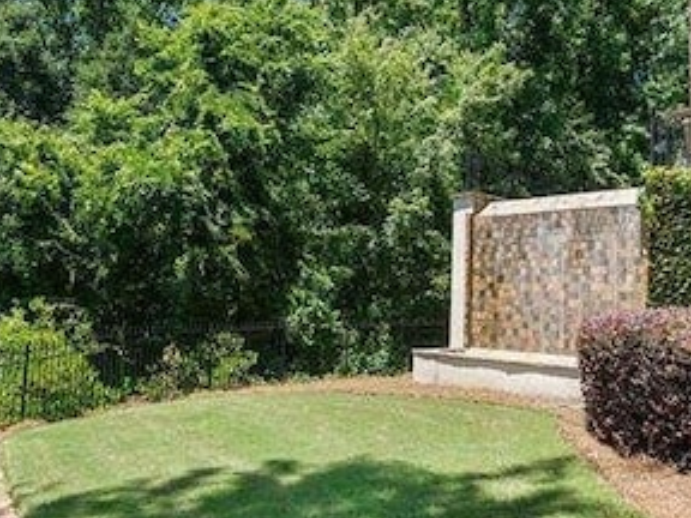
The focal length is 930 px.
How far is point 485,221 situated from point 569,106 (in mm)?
6343

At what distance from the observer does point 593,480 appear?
23.2ft

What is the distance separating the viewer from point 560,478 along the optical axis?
7.16m

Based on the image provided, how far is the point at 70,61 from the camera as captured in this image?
27.9 meters

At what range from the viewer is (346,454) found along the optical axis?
8.37 m

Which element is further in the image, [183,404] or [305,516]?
[183,404]

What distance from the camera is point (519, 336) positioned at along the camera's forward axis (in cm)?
1321

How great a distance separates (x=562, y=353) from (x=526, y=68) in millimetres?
8042

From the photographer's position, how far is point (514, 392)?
11830mm

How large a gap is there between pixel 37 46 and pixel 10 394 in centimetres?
1665

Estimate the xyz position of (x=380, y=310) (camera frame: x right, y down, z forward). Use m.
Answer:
(0.63, 0.93, 17.03)

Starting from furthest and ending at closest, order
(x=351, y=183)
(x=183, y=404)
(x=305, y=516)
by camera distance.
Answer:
(x=351, y=183), (x=183, y=404), (x=305, y=516)

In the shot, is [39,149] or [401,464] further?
[39,149]

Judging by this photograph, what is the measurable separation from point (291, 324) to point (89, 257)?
11.7ft

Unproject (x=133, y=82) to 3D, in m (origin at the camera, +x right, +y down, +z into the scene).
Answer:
(-5.65, -4.69, 24.38)

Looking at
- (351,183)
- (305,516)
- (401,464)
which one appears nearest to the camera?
(305,516)

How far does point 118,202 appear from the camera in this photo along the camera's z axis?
1508cm

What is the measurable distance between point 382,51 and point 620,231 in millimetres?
8033

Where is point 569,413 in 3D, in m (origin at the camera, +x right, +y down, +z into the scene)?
(2.38, 1.64, 9.97)

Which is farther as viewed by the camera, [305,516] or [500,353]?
[500,353]

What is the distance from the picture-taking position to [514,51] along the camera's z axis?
19204mm

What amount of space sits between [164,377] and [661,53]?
1268 centimetres

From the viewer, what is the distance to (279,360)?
15.8m
